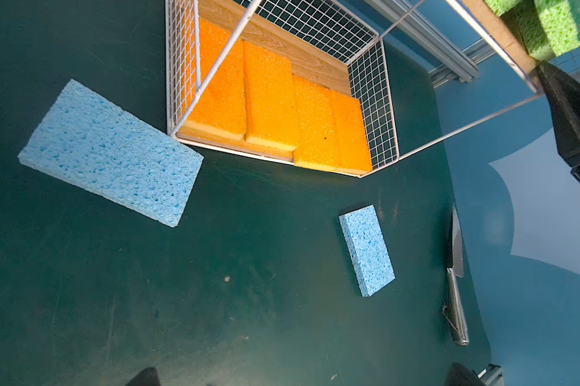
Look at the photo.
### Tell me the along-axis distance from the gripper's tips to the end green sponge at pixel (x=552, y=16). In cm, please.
15.6

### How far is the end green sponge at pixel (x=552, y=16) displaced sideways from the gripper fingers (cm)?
right by 16.2

